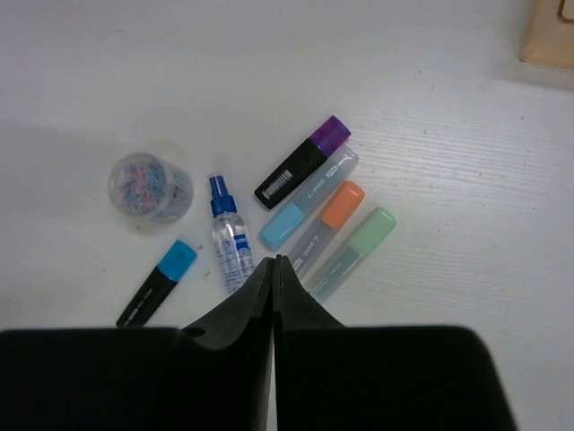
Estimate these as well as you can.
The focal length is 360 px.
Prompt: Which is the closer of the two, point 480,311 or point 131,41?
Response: Point 480,311.

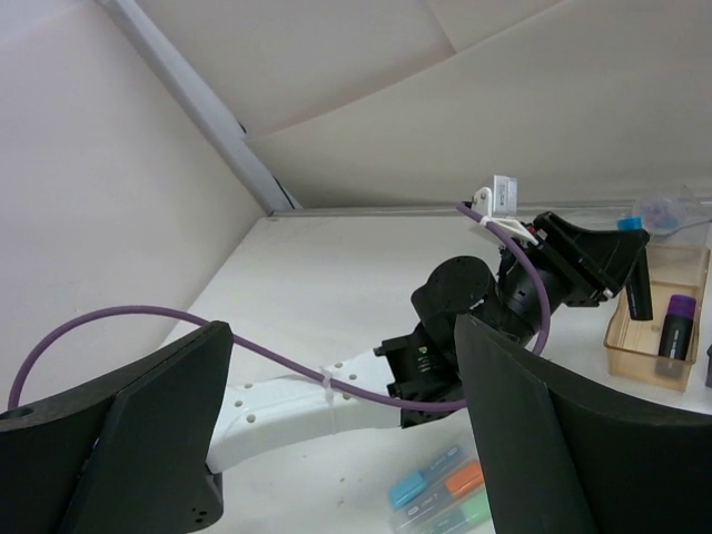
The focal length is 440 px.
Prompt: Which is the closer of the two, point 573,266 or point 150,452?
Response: Point 150,452.

